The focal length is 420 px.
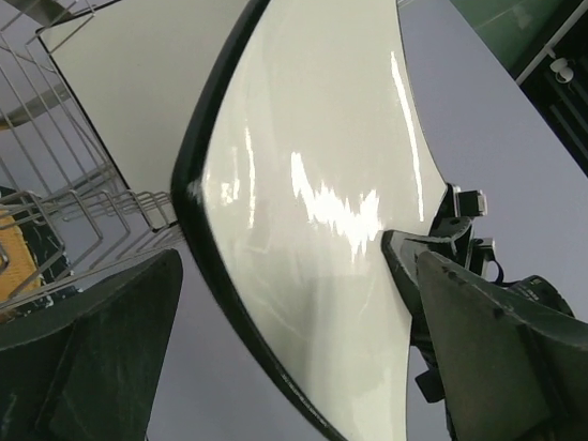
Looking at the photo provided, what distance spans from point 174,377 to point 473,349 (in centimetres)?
80.1

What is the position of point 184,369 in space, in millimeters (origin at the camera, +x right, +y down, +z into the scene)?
(-208, 284, 806)

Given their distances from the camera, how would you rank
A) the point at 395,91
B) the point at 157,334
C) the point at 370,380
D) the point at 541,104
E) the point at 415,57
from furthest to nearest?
the point at 541,104, the point at 415,57, the point at 395,91, the point at 370,380, the point at 157,334

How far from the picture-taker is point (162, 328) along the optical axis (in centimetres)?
12.9

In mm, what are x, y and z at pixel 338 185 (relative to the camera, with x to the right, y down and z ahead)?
(19, -15, 174)

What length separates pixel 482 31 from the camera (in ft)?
5.583

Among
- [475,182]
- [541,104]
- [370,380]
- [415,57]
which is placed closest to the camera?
[370,380]

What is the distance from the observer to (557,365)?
0.068m

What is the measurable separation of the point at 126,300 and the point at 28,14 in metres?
0.389

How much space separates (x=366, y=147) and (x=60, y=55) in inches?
12.69

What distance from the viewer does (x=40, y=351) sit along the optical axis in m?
0.071

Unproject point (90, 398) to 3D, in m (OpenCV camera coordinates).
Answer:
(-0.042, 0.037, 0.087)

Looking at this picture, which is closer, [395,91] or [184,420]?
[395,91]

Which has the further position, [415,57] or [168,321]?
[415,57]

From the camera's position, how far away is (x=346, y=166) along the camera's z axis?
0.597 feet

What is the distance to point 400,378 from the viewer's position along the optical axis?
22.3 cm

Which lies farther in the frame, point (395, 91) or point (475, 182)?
point (475, 182)

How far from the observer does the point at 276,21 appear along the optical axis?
0.119m

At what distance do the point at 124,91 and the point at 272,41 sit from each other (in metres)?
0.308

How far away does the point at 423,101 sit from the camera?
0.799 metres

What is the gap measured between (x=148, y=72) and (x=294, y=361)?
34.0 cm

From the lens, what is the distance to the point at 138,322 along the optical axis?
0.111 m

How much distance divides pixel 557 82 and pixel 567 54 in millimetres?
216
